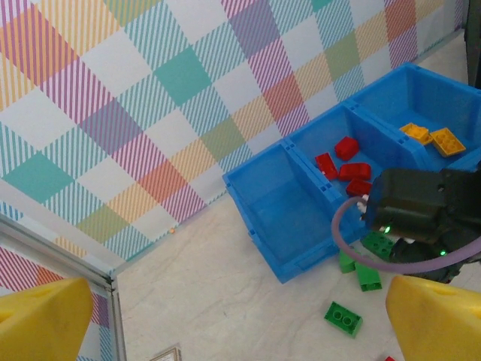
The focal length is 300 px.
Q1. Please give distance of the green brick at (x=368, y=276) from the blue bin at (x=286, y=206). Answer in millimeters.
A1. That's roughly 231 millimeters.

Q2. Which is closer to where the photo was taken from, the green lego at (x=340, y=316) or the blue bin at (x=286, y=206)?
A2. It's the green lego.

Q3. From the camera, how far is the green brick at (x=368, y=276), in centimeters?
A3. It's roughly 46.4 centimeters from the lens.

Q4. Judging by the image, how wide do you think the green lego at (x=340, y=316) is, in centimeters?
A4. Maybe 3.1 centimeters.

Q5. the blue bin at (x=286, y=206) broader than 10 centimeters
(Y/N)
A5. Y

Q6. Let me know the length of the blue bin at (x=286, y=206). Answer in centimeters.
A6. I'd guess 24.8 centimeters.

